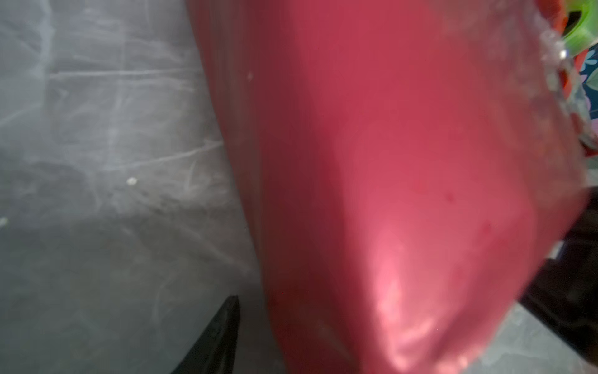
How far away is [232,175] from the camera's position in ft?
0.345

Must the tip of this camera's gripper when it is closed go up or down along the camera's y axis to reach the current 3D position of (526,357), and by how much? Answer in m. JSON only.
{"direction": "down", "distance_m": 0.094}

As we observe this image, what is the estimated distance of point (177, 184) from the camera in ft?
0.312

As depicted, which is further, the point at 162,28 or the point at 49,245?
the point at 162,28

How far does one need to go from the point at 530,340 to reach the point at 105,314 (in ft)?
1.103

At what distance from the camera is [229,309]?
0.267ft

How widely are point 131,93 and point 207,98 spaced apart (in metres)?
0.032

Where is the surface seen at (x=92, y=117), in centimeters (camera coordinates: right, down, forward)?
(-8.0, -2.7, 8.6)

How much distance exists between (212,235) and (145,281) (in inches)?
1.20

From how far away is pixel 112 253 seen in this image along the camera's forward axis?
0.272 feet

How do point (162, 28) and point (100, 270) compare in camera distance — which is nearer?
point (100, 270)

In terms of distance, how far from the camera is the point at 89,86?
0.284ft

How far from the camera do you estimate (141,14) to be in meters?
0.098

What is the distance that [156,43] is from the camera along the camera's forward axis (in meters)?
0.099

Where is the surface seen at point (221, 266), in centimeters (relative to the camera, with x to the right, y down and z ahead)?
(-3.1, 3.4, 9.8)

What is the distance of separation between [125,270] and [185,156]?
0.050 meters

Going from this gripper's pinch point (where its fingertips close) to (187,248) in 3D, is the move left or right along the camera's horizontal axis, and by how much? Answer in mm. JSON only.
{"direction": "left", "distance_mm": 44}

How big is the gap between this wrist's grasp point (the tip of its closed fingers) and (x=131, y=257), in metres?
0.068

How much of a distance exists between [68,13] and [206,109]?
0.063 m

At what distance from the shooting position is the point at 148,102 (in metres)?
0.095

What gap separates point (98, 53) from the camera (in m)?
0.089

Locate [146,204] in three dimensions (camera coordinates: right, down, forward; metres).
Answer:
(-0.060, 0.006, 0.089)

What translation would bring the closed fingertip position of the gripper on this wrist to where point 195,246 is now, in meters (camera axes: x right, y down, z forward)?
(-0.041, -0.027, 0.001)
